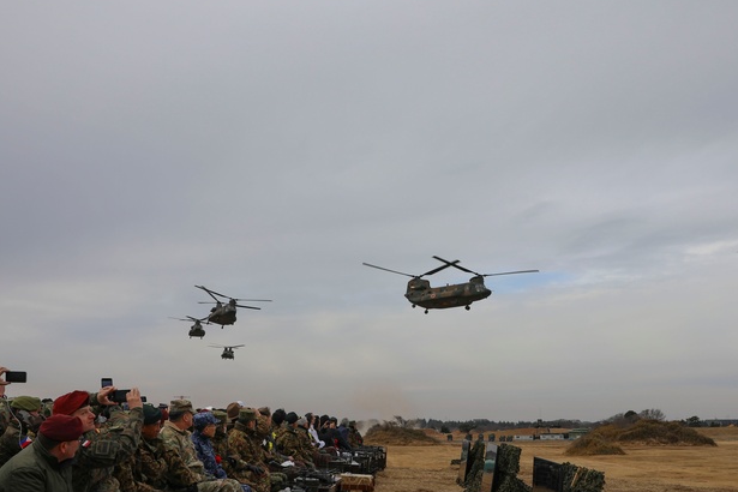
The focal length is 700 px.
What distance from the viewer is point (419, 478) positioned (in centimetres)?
2091

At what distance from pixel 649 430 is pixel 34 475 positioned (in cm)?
4249

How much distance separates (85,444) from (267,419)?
7.01 m

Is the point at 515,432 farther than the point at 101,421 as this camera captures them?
Yes

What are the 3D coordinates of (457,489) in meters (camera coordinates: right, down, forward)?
(2.30, 6.24, 17.68)

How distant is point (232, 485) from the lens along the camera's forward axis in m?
9.18

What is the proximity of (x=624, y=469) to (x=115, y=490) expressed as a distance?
2112 cm

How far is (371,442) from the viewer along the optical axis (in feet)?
149

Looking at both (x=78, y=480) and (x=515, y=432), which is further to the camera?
(x=515, y=432)

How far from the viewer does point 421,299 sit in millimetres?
31400

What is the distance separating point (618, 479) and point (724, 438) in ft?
140

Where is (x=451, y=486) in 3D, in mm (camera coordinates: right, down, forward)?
(2229, 6428, 18397)

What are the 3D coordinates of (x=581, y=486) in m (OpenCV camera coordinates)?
(2.86, 3.25, 9.15)

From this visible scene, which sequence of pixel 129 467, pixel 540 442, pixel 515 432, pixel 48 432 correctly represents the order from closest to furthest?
1. pixel 48 432
2. pixel 129 467
3. pixel 540 442
4. pixel 515 432

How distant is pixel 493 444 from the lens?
51.4ft

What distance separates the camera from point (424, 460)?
99.7 feet

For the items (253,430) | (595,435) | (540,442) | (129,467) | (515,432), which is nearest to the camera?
(129,467)

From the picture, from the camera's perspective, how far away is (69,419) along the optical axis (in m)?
5.92

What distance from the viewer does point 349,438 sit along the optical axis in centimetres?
2588

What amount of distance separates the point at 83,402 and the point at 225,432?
20.9 ft

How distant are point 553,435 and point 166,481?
56.9 m

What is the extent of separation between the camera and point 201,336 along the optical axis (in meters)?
36.5

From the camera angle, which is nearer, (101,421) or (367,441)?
(101,421)
